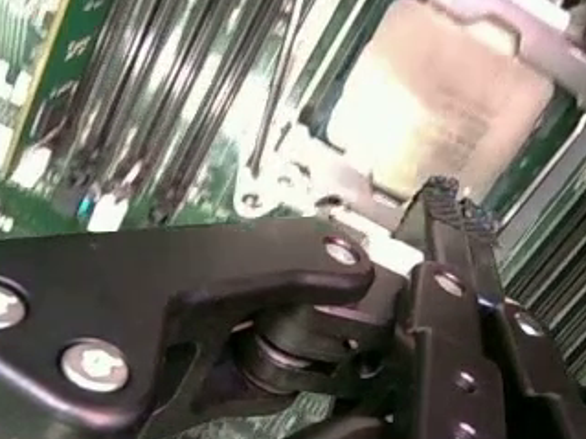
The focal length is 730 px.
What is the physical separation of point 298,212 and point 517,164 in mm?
57

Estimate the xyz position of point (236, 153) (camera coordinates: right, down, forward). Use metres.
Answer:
(-0.014, -0.016, 0.189)

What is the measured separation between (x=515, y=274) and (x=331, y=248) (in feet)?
0.32

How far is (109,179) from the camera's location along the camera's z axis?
7.41 inches

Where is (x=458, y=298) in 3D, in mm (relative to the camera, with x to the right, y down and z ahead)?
(27, 13, 115)

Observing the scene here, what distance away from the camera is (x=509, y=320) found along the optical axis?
12.0 centimetres

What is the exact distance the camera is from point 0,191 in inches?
8.09

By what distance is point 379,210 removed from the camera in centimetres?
18.6

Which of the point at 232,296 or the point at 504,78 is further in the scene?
the point at 504,78

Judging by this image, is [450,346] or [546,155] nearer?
[450,346]

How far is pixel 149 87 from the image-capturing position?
0.599 ft

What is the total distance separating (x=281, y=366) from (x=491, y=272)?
49 millimetres

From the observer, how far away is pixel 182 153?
19.0 cm

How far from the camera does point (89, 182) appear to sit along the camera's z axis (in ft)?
0.61

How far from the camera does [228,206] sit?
7.82 inches

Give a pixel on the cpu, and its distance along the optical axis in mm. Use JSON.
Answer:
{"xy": [450, 98], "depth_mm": 169}

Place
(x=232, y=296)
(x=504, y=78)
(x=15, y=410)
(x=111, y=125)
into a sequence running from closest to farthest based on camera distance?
(x=15, y=410) < (x=232, y=296) < (x=504, y=78) < (x=111, y=125)

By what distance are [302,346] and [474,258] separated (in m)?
0.05
